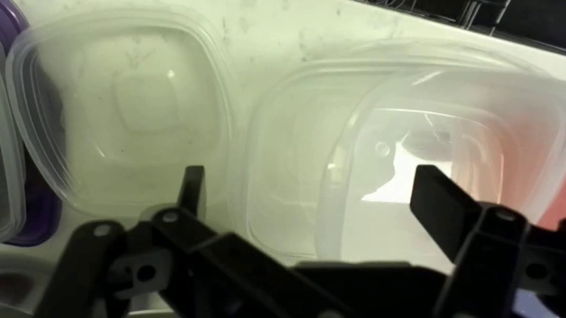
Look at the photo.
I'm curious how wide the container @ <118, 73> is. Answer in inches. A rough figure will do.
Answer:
7 in
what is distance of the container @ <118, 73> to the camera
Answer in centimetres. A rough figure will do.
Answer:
33 cm
